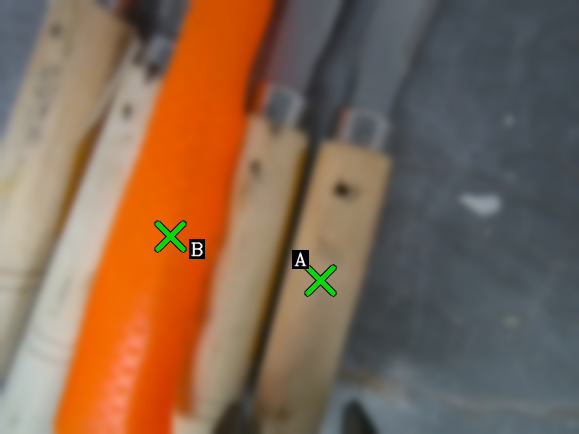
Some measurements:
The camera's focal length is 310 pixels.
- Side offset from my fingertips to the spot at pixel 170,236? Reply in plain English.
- Close to 3 cm left.
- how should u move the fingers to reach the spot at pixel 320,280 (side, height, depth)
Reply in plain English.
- Shift 1 cm right, 4 cm up and 1 cm forward.
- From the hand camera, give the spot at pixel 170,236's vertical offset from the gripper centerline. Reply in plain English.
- Looks like 6 cm up.
